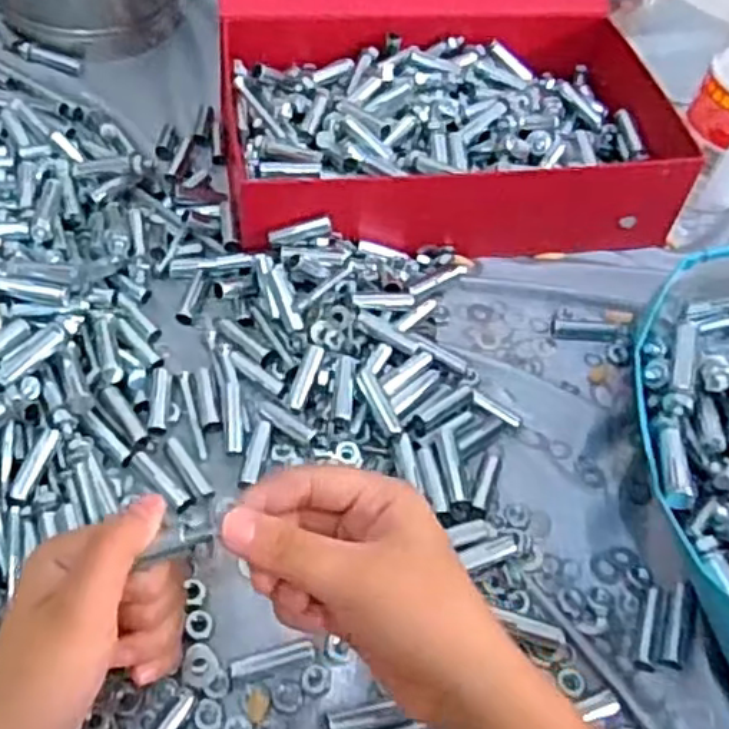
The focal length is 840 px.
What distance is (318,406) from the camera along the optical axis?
18.81 inches

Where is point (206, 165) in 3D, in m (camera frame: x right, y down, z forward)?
(-0.113, -0.142, 0.582)

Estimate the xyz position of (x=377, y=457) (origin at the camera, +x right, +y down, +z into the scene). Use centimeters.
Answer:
(0.6, 4.9, 46.6)

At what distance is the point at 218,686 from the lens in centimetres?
38.9

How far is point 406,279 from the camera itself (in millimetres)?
534

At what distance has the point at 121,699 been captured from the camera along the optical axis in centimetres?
38.1

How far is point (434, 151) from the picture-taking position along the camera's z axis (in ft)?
1.80

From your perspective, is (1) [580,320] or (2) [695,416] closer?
(2) [695,416]

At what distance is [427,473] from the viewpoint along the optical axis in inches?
17.81

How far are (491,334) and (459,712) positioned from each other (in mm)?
264

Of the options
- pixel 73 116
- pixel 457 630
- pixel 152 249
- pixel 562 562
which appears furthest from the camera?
pixel 73 116

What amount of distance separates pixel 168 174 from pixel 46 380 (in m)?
0.19

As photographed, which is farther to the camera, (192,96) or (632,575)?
(192,96)

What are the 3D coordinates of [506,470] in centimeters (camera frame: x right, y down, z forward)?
(7.7, 5.7, 47.7)

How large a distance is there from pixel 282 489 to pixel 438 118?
326 mm

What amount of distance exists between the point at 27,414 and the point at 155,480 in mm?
75

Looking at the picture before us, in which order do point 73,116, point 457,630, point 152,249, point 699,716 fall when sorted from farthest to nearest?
point 73,116 > point 152,249 > point 699,716 > point 457,630

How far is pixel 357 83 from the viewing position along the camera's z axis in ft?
1.95

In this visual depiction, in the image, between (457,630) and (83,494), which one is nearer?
(457,630)

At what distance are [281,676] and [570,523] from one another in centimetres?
17.3

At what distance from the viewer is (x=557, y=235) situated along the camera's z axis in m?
0.58

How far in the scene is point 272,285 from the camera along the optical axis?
49.6 cm

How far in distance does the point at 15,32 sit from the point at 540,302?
47.1cm
